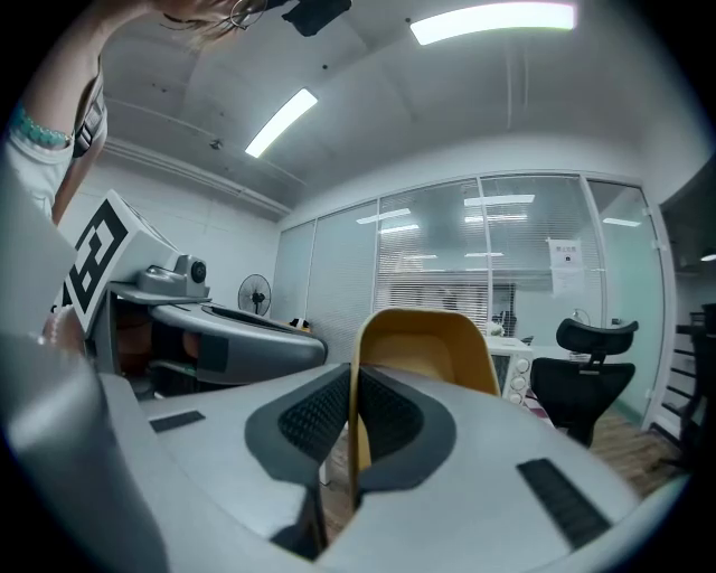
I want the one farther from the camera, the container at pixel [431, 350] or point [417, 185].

point [417, 185]

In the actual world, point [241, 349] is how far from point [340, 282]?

roughly 6.4 ft

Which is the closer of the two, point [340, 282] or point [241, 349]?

point [241, 349]

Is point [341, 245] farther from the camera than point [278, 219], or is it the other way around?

point [278, 219]

